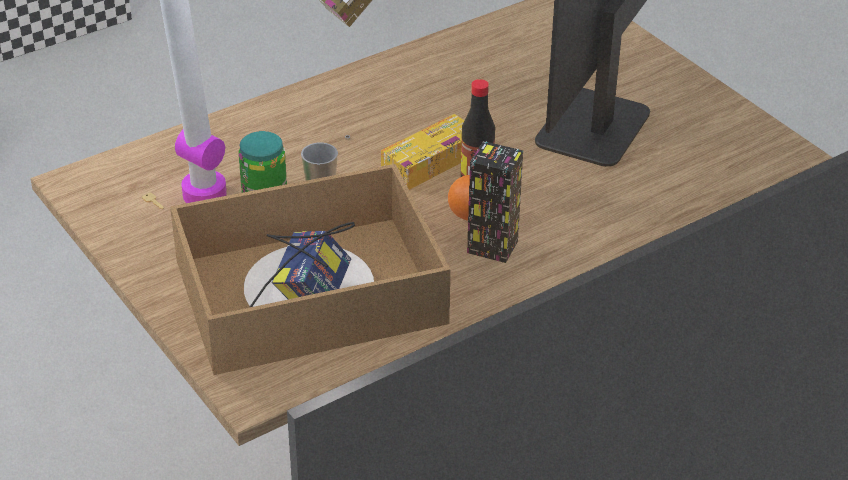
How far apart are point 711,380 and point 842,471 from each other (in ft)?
2.23

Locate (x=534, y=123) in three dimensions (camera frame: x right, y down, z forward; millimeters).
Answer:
(215, -227, 3113)

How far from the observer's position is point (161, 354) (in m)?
3.81

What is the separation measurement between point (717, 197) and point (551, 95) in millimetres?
394

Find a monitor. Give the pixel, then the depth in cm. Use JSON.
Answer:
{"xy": [572, 63], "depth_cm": 283.5}

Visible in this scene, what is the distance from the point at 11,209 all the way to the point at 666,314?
2.22m

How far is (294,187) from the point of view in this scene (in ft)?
9.05

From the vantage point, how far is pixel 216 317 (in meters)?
2.49

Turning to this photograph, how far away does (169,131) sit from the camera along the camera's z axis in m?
3.08

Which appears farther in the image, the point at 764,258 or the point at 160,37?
the point at 160,37

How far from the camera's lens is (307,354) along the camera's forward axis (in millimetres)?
2603

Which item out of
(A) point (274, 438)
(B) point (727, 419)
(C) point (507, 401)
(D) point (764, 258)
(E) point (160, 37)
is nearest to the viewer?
(C) point (507, 401)

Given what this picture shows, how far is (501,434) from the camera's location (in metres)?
2.51

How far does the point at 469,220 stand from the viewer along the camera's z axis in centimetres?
275.8

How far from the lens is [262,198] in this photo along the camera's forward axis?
275.0cm

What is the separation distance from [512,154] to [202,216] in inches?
21.25

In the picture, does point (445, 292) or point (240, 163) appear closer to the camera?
point (445, 292)

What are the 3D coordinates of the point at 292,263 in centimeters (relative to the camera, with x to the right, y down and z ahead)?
(-21.6, 3.9, 262.7)
